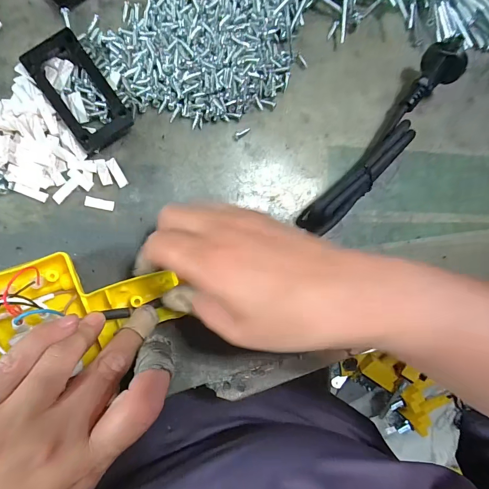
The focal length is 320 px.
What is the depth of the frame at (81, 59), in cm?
22.0
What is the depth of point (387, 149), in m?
0.23
